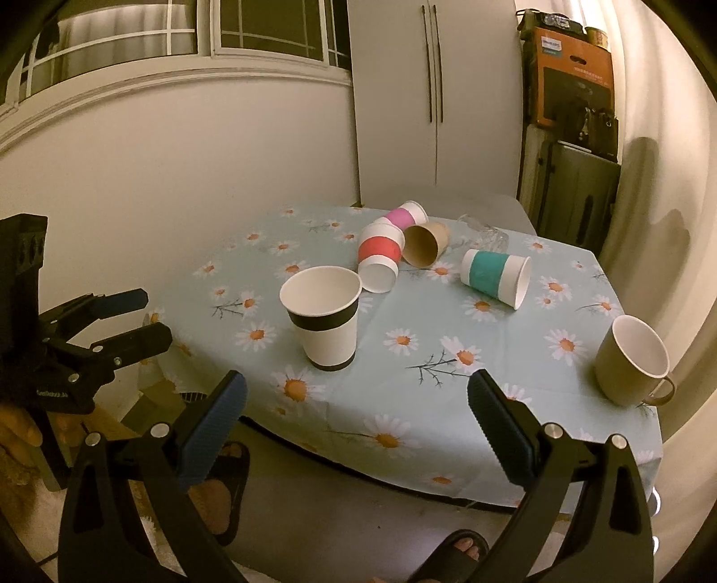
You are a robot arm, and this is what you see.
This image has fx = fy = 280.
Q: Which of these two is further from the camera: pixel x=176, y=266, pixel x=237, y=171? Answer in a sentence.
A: Pixel x=237, y=171 is the farther one.
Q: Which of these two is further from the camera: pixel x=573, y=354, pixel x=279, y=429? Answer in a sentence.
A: Pixel x=279, y=429 is the farther one.
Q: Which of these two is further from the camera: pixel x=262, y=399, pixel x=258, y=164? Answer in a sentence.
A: Pixel x=258, y=164 is the farther one.
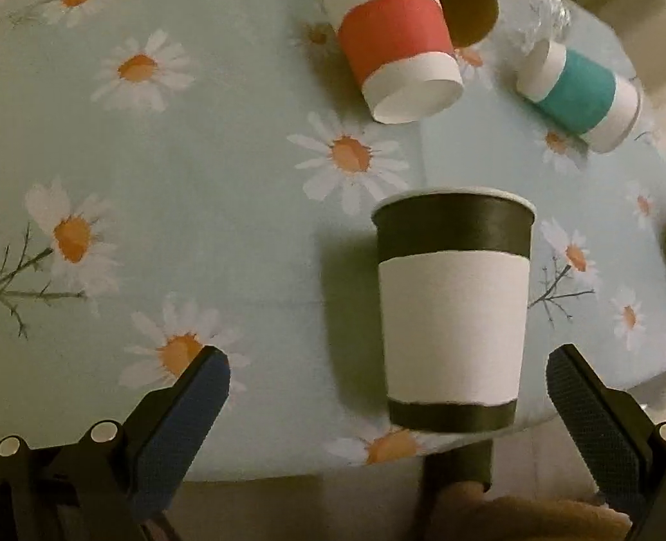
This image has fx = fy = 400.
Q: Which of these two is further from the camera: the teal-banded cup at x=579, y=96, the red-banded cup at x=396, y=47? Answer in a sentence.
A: The teal-banded cup is the farther one.
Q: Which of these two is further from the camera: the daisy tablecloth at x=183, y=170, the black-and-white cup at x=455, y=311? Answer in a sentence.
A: The daisy tablecloth is the farther one.
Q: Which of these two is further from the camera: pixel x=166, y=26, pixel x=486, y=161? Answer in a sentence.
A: Pixel x=486, y=161 is the farther one.
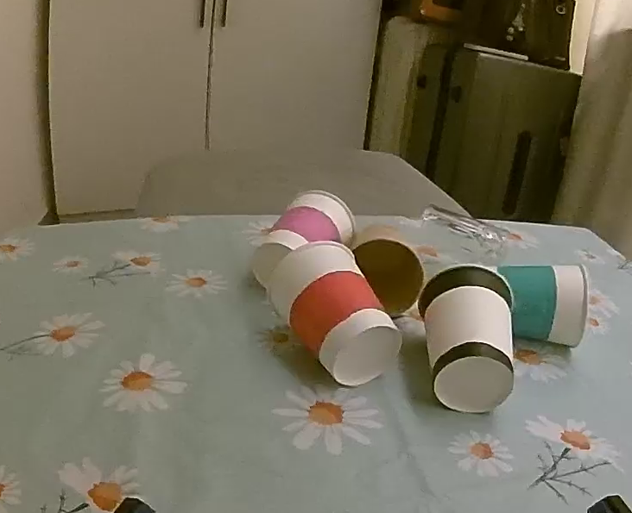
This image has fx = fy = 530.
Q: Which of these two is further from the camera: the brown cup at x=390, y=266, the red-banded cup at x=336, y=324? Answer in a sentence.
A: The brown cup is the farther one.
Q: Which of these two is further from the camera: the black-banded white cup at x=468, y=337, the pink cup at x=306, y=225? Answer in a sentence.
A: The pink cup is the farther one.
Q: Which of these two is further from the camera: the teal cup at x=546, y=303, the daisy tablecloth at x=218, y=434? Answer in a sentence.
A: The teal cup is the farther one.
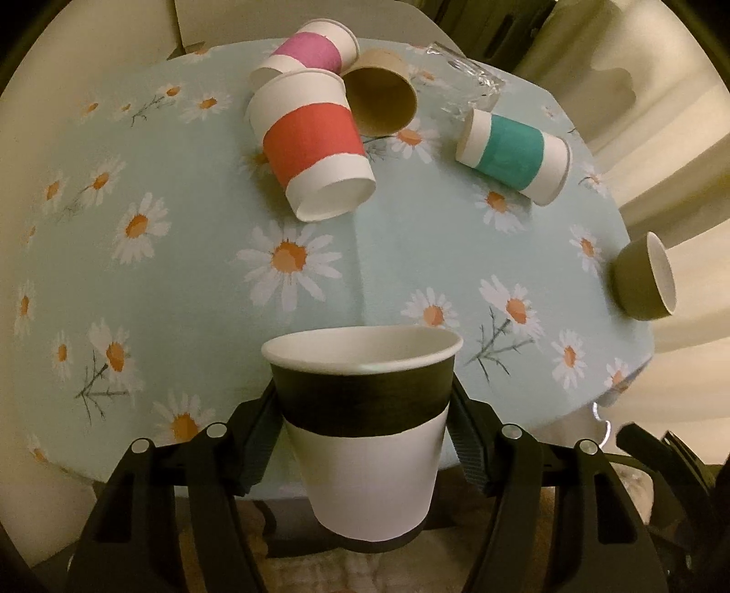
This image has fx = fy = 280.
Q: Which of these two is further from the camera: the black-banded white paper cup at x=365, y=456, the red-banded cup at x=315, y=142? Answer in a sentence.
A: The red-banded cup is the farther one.
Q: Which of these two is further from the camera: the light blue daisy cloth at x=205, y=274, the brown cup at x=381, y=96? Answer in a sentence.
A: The brown cup is the farther one.
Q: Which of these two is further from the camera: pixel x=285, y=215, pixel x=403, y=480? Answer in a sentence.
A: Pixel x=285, y=215 is the farther one.
